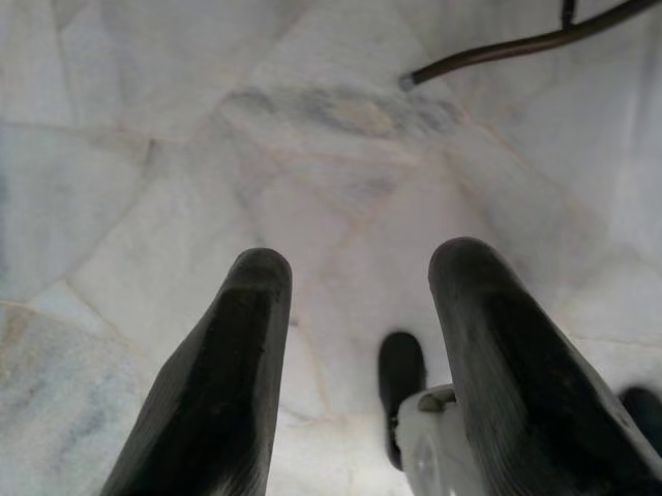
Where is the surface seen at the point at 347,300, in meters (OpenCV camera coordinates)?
(0.018, 0.079, 0.658)

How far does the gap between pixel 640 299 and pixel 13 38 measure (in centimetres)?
122.3

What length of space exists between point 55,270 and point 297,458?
19.96 inches

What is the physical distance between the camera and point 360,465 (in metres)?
0.630

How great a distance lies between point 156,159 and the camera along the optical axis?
714 millimetres

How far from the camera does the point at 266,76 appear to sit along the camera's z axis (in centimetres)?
71.7

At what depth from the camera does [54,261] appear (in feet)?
2.322

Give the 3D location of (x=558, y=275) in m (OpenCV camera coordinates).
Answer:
(0.344, 0.039, 0.647)

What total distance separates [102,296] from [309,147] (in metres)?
0.421

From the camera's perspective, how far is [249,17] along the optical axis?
2.470ft

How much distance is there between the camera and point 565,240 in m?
0.652

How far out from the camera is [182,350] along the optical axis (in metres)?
0.073

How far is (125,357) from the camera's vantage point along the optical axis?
678 mm

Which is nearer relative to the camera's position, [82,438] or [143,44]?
[82,438]

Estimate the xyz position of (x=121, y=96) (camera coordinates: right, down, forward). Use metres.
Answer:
(-0.388, -0.279, 0.758)

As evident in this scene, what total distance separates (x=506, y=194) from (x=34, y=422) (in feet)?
2.767

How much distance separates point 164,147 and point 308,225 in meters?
0.287

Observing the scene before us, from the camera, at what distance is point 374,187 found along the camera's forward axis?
0.674 metres

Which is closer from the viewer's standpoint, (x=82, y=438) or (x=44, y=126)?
(x=82, y=438)

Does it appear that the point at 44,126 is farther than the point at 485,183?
Yes

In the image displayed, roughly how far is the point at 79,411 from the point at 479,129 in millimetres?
790
